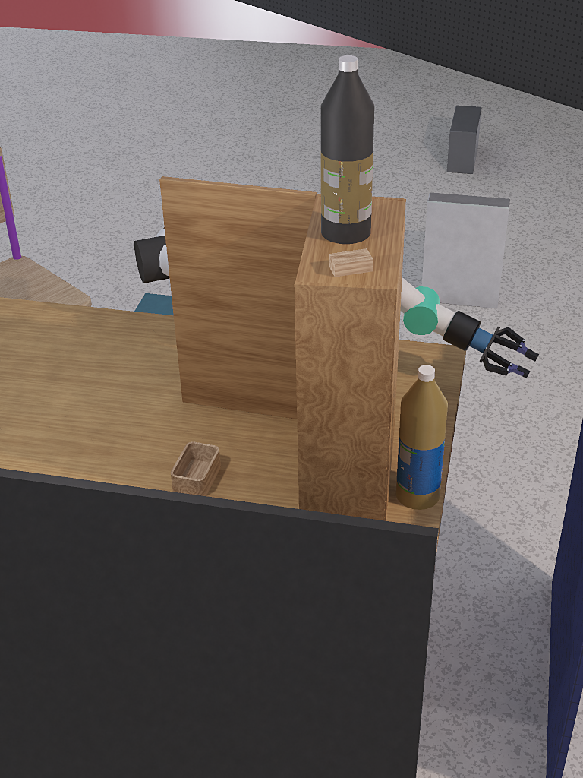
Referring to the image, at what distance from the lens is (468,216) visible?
3.864 m

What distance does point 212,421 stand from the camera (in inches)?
92.15

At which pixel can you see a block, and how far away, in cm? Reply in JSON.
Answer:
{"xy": [351, 262], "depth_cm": 175.1}

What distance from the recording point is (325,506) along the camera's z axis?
6.686ft

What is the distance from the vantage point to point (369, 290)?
5.683ft

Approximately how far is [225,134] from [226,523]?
3.958 metres

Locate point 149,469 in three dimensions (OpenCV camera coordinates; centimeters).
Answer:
(-29.6, 16.8, 221.7)

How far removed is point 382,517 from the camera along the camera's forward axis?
2.036 meters

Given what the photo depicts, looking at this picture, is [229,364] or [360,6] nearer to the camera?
[229,364]

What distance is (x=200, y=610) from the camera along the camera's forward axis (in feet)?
6.200

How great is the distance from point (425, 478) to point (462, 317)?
1.406ft

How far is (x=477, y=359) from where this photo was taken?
381.4 centimetres

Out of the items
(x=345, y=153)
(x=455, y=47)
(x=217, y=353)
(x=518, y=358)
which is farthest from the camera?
(x=455, y=47)

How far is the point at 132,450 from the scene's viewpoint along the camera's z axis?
226.6cm

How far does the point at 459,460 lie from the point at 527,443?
24.0 cm

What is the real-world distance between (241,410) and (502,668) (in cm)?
100.9

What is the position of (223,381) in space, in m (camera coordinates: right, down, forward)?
(-0.148, -0.017, 2.324)
